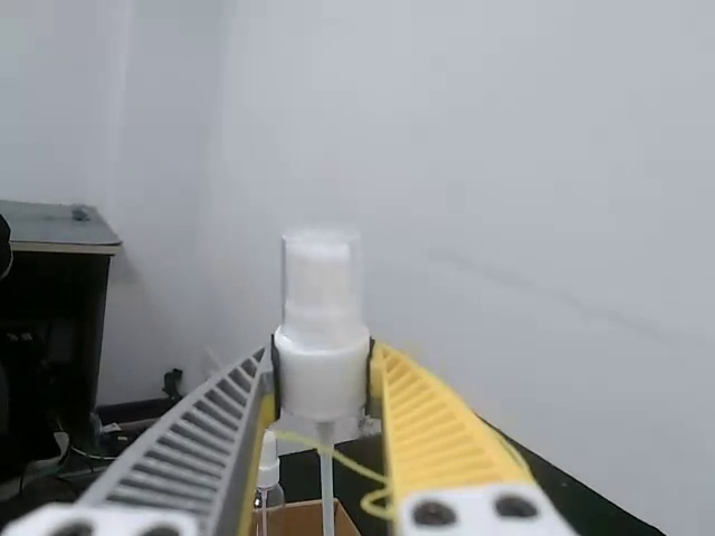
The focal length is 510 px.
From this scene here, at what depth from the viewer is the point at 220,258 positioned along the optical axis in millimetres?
1314

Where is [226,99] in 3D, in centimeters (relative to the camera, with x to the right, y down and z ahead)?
(-29.0, -39.8, 125.3)

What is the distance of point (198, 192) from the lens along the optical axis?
1.370 m

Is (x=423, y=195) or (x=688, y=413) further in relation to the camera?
(x=423, y=195)

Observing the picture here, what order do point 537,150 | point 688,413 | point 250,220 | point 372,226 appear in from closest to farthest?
point 688,413 < point 537,150 < point 372,226 < point 250,220

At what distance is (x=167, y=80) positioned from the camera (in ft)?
4.204

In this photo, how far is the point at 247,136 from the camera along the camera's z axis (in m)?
1.185

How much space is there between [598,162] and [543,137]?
77 mm

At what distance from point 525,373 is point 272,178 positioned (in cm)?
68.3

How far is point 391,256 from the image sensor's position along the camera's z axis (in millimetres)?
835

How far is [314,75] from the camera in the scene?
38.79 inches

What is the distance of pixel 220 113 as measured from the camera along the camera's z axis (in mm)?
1276

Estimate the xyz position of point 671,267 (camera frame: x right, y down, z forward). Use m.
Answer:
(0.343, 0.006, 0.534)

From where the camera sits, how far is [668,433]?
1.747 feet

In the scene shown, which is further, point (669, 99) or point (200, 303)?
point (200, 303)

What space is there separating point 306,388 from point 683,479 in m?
0.567

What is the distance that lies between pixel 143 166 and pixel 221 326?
46.2cm

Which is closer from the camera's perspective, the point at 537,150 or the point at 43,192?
the point at 537,150

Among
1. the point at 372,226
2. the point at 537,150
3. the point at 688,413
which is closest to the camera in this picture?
the point at 688,413

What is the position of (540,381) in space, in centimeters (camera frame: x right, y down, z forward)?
(24.6, 15.1, 64.1)

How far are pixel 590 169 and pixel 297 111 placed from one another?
24.17 inches

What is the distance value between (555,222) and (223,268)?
89.0 cm

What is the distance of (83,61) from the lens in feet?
4.051
